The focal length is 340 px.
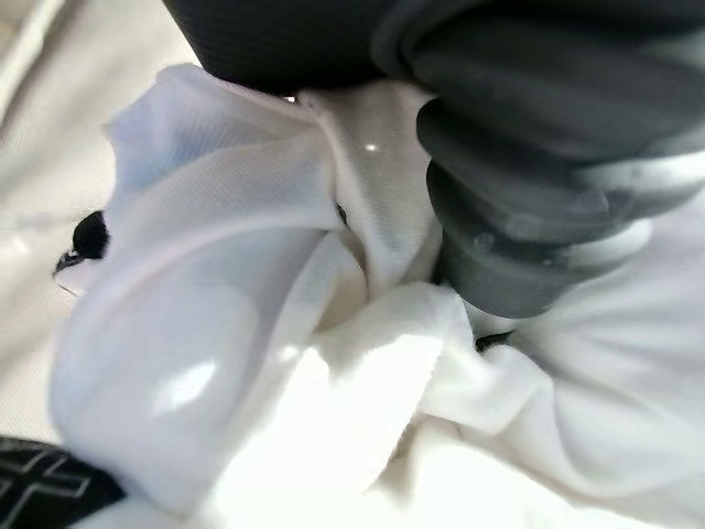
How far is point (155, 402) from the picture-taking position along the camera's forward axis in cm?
6.3

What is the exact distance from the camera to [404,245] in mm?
67

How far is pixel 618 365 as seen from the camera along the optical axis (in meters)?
0.078

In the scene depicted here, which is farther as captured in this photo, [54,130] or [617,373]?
[54,130]

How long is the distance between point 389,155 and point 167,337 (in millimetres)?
54

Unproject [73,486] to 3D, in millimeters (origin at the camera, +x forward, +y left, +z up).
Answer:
(66, 55, -38)

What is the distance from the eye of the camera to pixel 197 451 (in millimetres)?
64

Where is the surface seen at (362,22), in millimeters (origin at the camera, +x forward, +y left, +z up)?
(48, 0, 36)

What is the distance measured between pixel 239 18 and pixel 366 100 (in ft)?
0.077

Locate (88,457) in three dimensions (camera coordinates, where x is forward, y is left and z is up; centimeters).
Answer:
(6.8, 5.3, -3.4)

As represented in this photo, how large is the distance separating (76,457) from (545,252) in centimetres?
9.6

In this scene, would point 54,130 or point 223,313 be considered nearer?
point 223,313

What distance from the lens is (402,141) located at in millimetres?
64

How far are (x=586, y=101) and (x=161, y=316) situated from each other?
75mm

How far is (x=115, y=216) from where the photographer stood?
77 mm

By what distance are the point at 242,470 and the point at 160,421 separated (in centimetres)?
1.8

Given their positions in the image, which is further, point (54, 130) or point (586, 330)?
point (54, 130)

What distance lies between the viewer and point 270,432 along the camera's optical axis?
0.066 meters

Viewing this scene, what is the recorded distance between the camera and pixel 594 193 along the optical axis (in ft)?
0.155

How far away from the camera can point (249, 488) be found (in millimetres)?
65

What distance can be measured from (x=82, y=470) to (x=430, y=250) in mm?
81
